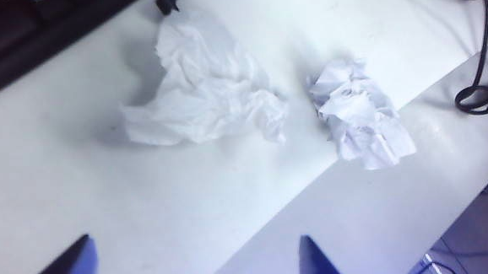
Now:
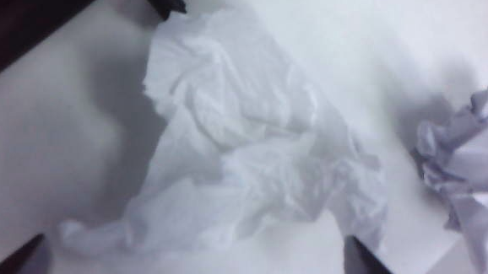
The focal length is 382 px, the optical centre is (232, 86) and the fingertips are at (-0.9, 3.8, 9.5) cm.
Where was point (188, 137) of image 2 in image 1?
[179, 80]
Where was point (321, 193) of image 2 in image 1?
[250, 107]
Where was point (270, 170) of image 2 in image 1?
[222, 93]
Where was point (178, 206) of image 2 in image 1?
[173, 101]
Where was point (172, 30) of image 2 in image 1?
[172, 20]
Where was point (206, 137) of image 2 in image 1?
[189, 82]
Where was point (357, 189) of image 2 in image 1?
[269, 105]
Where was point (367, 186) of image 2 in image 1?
[274, 104]
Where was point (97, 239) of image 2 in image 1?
[133, 112]
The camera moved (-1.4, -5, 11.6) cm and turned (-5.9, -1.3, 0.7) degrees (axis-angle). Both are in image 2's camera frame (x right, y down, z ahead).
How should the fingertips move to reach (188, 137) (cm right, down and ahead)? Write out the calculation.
Same point in image 1: (179, 80)
Lens distortion: small
Without the rotation = (179, 80) rotated by (5.9, 1.3, -0.7) degrees = (187, 41)
Disparity in y = 41 − 137 = -96 px
Pixels from centre = 41 − 86 = -45 px
Depth = (focal length × move down − pixels from centre × move ahead) / disparity = (382 × (-5) − (-45) × 11.6) / (-96) = (-1910 − (-522)) / (-96) = -1388 / (-96) = 14.5 cm
Right of the camera = (x − centre x) × depth / focal length = (188 − 232) × 14.5 / 382 = -1.7 cm
Down from the camera = (y − centre y) × depth / focal length = (137 − 86) × 14.5 / 382 = 1.9 cm
Offset = (right, down, depth) − fingertips = (-1.7, 1.9, 14.5) − (-0.9, 3.8, 9.5) = (-0.8, -1.9, 5.0) cm
Between the fingers? no
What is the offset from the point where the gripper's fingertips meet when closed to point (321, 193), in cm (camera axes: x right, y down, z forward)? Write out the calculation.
Same point in image 1: (250, 107)
Lens distortion: small
Without the rotation = (250, 107) rotated by (5.9, 1.3, -0.7) degrees = (259, 67)
Disparity in y = 67 − 193 = -126 px
Pixels from centre = 67 − 86 = -19 px
Depth = (focal length × move down − pixels from centre × move ahead) / disparity = (382 × (-5) − (-19) × 11.6) / (-126) = (-1910 − (-220.4)) / (-126) = -1689.6 / (-126) = 13.4 cm
Right of the camera = (x − centre x) × depth / focal length = (321 − 232) × 13.4 / 382 = 3.1 cm
Down from the camera = (y − centre y) × depth / focal length = (193 − 86) × 13.4 / 382 = 3.8 cm
Offset = (right, down, depth) − fingertips = (3.1, 3.8, 13.4) − (-0.9, 3.8, 9.5) = (4.0, 0.0, 3.9) cm
Between the fingers? no
